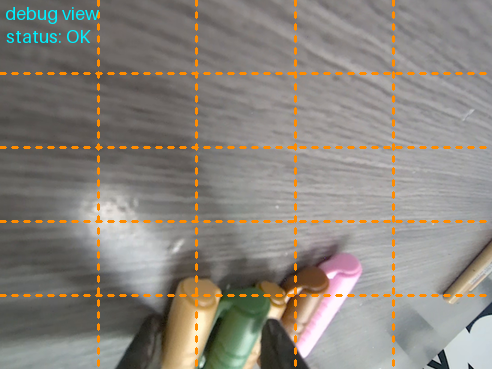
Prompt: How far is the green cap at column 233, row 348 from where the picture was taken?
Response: 10.1cm

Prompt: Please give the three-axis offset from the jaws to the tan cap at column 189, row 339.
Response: Left: 0.5cm, up: 0.4cm, back: 0.2cm

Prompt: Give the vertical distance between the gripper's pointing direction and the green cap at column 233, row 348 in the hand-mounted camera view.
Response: Down: 0.8cm

